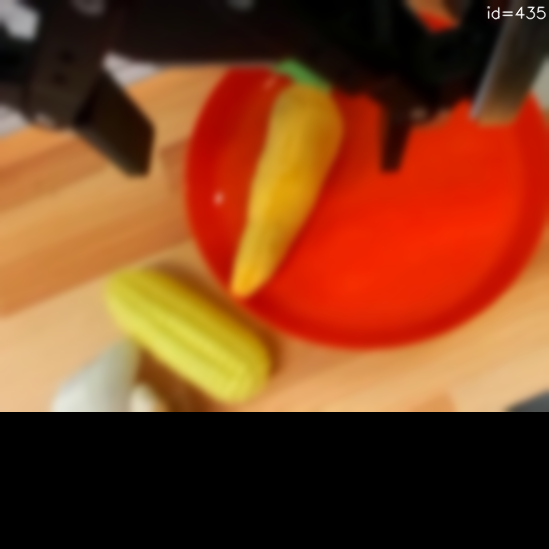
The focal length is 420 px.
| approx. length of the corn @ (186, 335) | 9.2 centimeters |
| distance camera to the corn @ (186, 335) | 19.4 centimeters |
